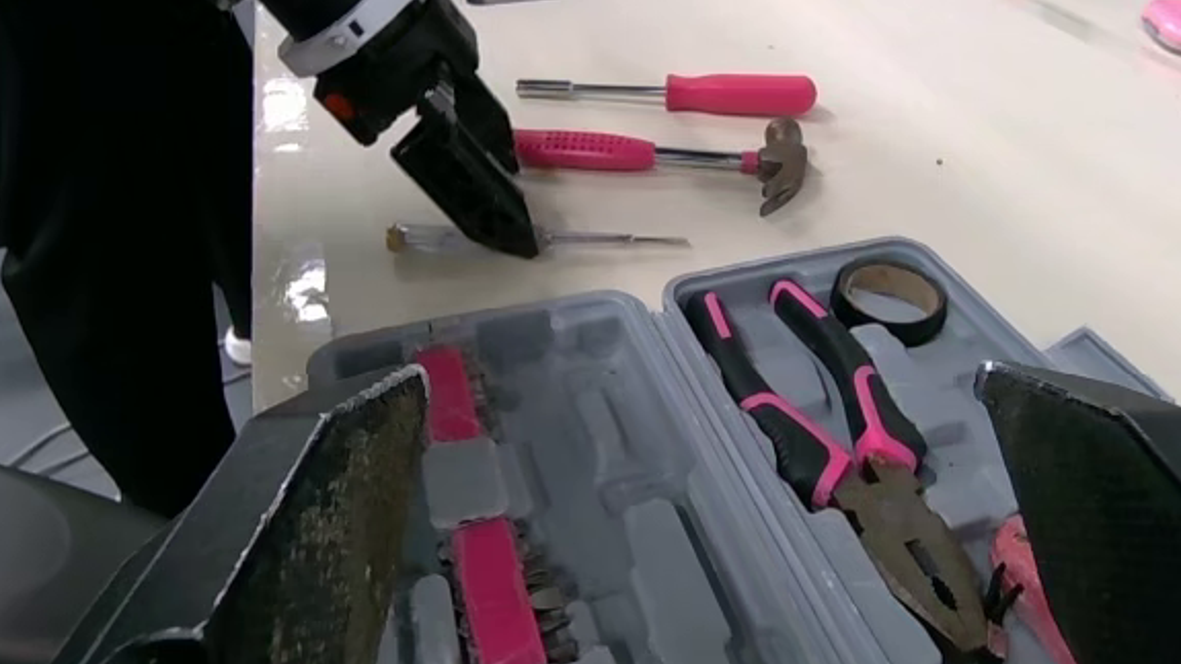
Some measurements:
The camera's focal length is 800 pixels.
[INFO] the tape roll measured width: 43 mm
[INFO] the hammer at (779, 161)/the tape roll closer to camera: the tape roll
